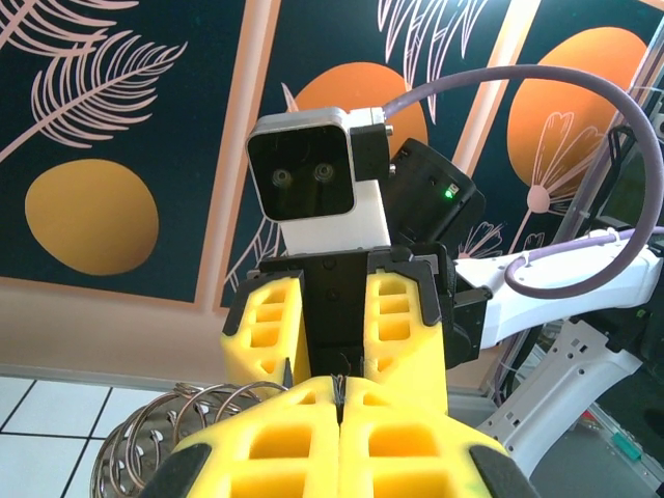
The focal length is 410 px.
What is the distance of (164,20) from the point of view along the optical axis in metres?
0.506

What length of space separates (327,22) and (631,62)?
0.481 metres

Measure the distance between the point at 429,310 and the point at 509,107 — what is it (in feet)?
1.952

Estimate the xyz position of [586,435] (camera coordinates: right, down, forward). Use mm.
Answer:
(511, 366, 808)

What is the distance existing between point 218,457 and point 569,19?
73.9cm

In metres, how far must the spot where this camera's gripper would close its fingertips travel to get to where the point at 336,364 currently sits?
0.104

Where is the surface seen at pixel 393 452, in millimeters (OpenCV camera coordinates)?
(11, 36, 73)

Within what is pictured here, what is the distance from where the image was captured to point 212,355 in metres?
0.707

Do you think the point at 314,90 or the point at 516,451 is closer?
the point at 516,451

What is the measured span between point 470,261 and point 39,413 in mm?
571

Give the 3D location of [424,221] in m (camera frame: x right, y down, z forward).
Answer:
(0.059, -0.019, 0.256)

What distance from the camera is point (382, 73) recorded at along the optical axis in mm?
576

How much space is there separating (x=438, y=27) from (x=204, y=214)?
426mm

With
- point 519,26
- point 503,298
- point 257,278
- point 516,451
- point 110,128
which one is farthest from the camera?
point 519,26

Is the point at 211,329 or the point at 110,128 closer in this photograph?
the point at 110,128

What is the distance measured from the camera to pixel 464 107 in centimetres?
61.6

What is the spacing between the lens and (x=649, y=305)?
358 millimetres

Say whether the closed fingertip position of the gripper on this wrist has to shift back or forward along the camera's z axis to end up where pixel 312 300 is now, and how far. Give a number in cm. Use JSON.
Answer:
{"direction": "forward", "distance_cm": 10.0}

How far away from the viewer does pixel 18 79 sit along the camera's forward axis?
1.659ft

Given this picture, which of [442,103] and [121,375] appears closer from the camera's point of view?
[442,103]

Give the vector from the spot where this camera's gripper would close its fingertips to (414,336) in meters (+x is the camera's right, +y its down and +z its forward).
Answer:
(0.026, -0.007, 0.038)

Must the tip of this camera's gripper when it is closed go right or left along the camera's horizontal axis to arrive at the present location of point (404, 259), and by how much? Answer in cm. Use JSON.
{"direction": "right", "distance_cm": 3.0}

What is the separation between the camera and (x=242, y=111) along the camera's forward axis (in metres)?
0.566

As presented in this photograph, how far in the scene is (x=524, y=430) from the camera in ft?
1.395

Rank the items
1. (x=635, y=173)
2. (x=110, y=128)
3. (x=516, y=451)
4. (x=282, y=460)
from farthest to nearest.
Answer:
(x=635, y=173) → (x=110, y=128) → (x=516, y=451) → (x=282, y=460)

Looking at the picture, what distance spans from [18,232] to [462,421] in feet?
2.587

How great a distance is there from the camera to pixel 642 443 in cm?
77.8
